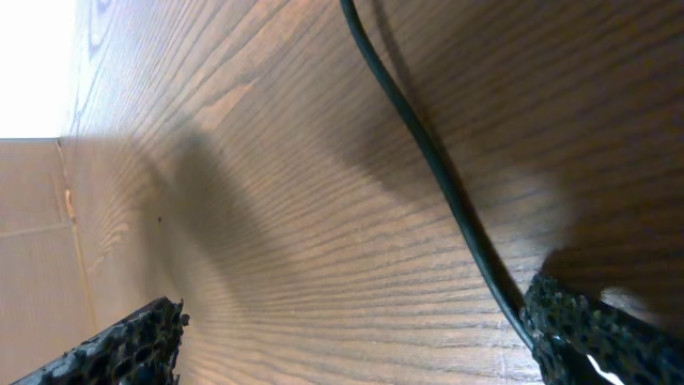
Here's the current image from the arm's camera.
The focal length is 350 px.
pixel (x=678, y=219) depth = 7.5 cm
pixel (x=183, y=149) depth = 27.5 cm
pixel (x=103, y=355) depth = 6.6 cm
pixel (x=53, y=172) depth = 80.2 cm
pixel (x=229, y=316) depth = 25.3 cm
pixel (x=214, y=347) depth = 28.2 cm
